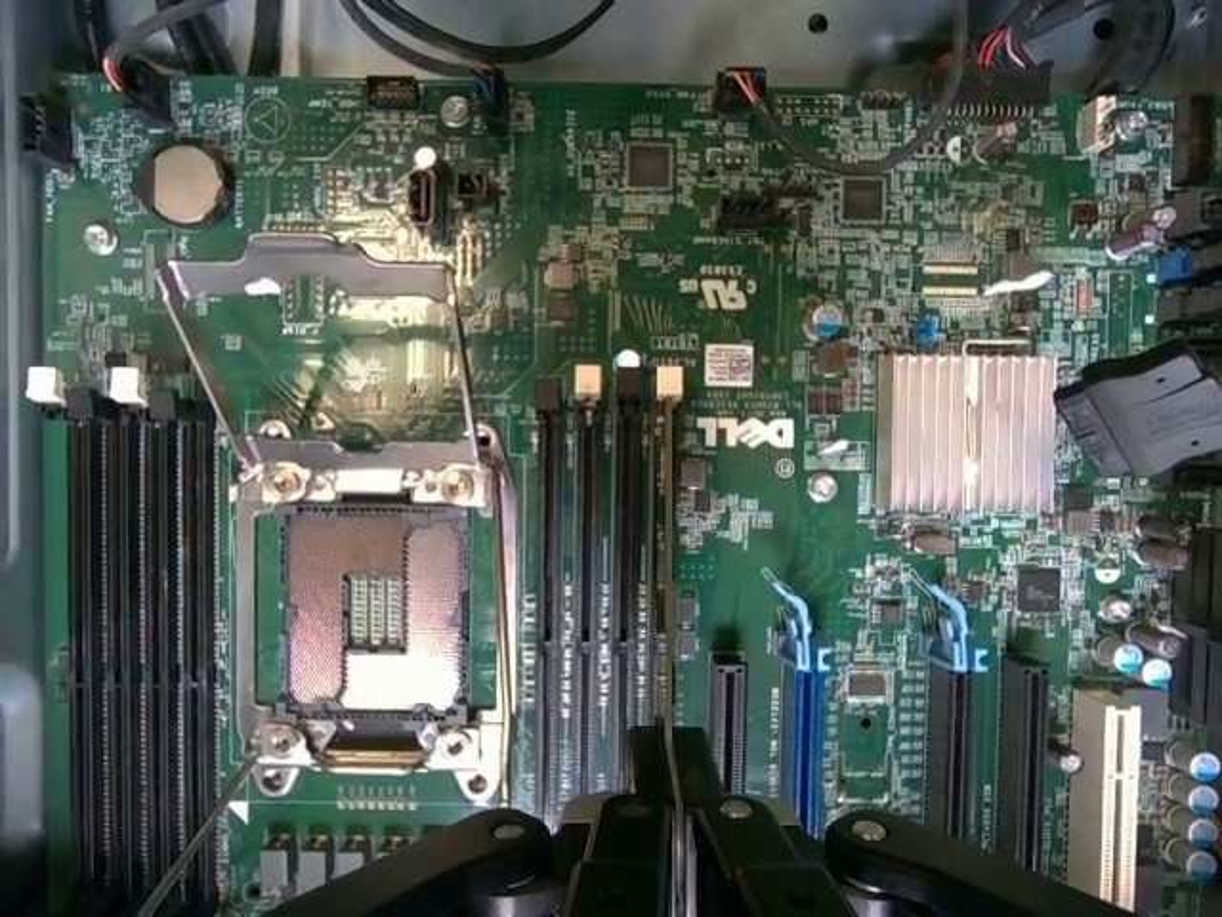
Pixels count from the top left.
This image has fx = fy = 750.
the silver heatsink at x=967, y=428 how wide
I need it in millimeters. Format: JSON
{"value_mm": 45}
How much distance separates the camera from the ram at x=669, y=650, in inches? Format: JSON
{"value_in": 8.0}
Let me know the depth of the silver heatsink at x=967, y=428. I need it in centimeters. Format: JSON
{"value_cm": 19.7}
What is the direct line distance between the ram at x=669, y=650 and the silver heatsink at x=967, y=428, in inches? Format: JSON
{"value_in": 3.9}
